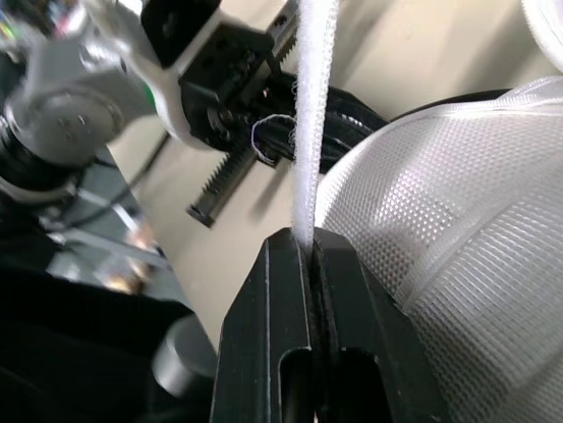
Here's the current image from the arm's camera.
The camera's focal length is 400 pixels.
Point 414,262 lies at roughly 3in from the camera.
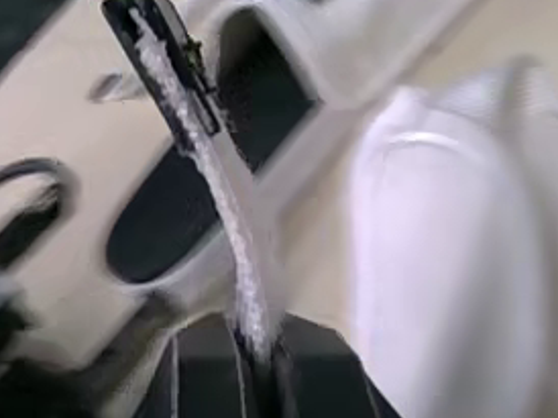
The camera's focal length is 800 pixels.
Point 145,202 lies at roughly 15in from the camera.
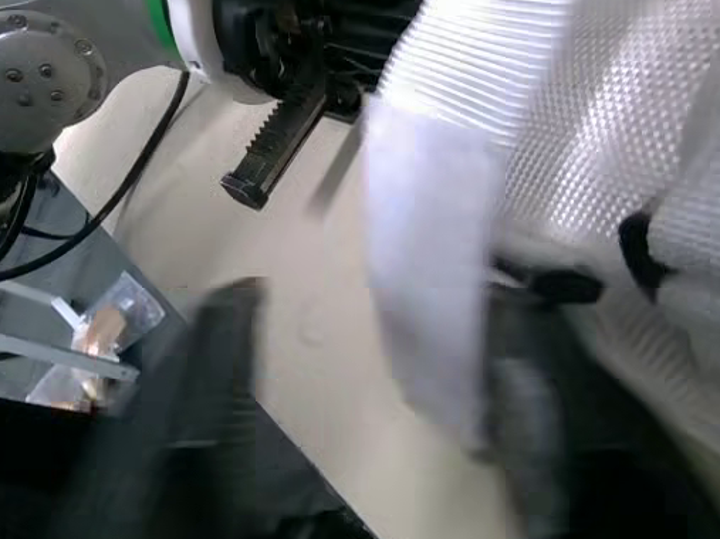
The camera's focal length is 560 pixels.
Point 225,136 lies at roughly 11in from the camera.
